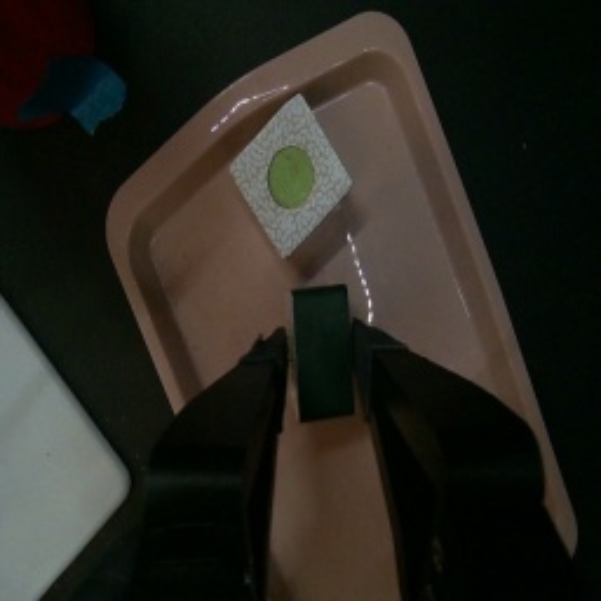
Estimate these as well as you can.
How far from the pink tray near 203,273 is the point at 41,186 (cm)? Return JSON. -> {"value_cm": 8.0}
Would you say the point at 245,102 lies more than 9 cm from where the camera is? Return JSON. -> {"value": true}
What distance is the point at 151,409 from the camera at (cm)? Return JSON. -> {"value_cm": 17.4}
what's the real distance the point at 179,296 to the point at 543,193
Give it in cm. Return JSON. -> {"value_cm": 17.1}
camera to the pink tray near 203,273 distance pls
Give it in cm. Return JSON. -> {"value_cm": 16.8}
Now find how far the point at 172,22 is from the point at 151,409. Give it in cm. Return JSON. -> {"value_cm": 13.3}
What depth does the camera see the point at 64,360 at (cm)? Return JSON. -> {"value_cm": 17.2}
In this picture, how far from the camera is the point at 179,296 (cm)? Return JSON. -> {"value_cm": 16.9}
